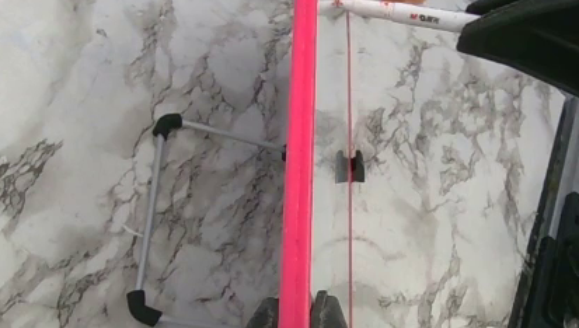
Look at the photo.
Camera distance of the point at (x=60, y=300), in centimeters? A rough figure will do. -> Close to 35 cm.
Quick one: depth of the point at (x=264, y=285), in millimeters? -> Somewhere near 423 mm.
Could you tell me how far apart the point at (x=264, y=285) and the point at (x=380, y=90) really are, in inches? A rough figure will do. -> 10 in
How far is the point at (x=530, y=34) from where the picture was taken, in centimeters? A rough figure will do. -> The depth is 30 cm.
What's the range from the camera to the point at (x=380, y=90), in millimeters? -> Somewhere near 604 mm.
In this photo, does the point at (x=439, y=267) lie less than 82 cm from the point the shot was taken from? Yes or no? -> yes
